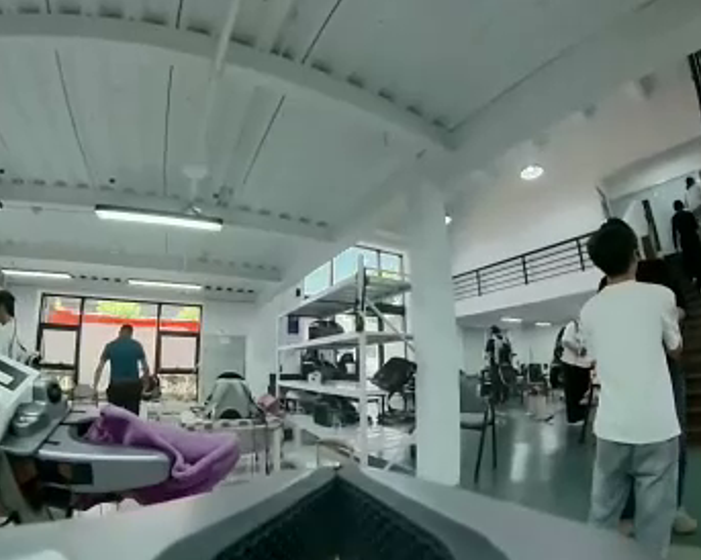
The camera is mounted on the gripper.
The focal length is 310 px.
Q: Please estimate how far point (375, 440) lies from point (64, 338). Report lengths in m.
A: My estimate is 5.92 meters.
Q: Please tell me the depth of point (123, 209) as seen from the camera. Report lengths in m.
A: The camera is 2.31 meters from point (123, 209).
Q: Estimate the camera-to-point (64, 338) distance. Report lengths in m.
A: Estimated at 4.37 meters.
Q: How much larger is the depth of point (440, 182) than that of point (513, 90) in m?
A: The gap is 0.65 meters.
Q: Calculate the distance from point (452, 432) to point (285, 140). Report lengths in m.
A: I get 2.47 meters.
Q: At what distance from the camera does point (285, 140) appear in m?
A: I'd say 2.24 meters.
